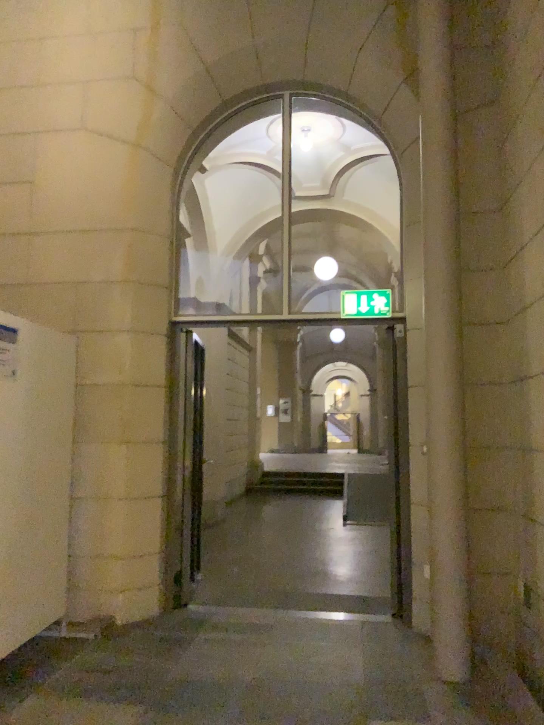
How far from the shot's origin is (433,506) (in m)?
3.37

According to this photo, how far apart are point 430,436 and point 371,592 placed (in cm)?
205

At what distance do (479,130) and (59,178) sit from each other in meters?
3.05

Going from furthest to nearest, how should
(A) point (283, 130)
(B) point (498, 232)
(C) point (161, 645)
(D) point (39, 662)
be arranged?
(A) point (283, 130) → (B) point (498, 232) → (C) point (161, 645) → (D) point (39, 662)

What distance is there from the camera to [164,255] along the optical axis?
4535 mm

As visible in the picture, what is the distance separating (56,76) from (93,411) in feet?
8.57

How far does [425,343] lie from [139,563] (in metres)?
2.49

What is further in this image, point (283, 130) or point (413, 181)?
point (283, 130)

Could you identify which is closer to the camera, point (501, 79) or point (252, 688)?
point (252, 688)

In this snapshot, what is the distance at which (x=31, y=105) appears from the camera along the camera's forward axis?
15.4ft

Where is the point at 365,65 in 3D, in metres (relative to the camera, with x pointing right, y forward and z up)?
(0.69, 4.39, 2.10)

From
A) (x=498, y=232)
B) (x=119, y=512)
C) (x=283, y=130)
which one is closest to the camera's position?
(x=498, y=232)

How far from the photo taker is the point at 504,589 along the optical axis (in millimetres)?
3760

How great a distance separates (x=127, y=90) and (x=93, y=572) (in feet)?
11.6

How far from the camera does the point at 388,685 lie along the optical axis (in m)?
3.15

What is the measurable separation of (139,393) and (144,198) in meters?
1.46

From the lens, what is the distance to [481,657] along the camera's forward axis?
11.6ft

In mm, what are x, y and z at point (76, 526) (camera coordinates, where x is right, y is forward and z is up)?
(-1326, 4129, -1175)

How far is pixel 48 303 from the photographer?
14.7 ft

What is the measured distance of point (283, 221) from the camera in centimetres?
465

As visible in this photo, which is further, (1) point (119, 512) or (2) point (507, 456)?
(1) point (119, 512)

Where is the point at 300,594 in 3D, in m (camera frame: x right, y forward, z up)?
(0.23, 4.73, -1.88)

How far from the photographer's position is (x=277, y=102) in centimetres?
471
